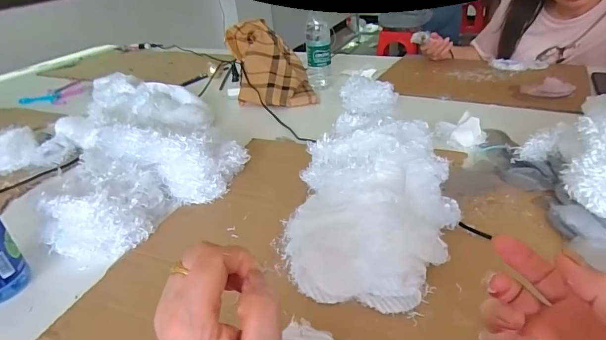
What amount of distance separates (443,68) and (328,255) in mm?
877

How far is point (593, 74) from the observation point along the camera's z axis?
102.9 cm

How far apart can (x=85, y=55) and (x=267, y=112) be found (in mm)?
1375

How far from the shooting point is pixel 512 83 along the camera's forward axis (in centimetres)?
99.2

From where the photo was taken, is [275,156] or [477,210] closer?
[477,210]

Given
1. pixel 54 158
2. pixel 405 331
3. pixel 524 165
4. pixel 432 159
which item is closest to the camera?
pixel 405 331

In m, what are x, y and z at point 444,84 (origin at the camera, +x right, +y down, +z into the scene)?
(0.373, -0.226, 1.012)

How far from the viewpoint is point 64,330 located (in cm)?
44.2

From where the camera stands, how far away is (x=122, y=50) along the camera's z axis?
1.840 metres

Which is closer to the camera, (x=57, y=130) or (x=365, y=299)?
(x=365, y=299)

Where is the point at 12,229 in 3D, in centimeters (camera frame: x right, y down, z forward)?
(-52.6, 10.7, 69.6)

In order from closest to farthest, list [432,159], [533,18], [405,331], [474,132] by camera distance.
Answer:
[405,331] < [432,159] < [474,132] < [533,18]

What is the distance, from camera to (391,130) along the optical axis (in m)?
0.531

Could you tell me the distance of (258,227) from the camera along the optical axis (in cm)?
56.4

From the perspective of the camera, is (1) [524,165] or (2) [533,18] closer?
(1) [524,165]

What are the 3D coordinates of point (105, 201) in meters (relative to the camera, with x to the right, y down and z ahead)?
(-0.285, 0.046, 0.554)

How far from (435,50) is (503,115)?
383 millimetres

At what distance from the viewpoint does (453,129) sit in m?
0.731

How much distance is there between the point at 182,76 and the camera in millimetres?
1364

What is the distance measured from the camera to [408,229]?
456 mm

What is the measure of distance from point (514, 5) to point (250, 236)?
1.089m

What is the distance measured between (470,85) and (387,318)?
0.787m

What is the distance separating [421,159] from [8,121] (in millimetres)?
1286
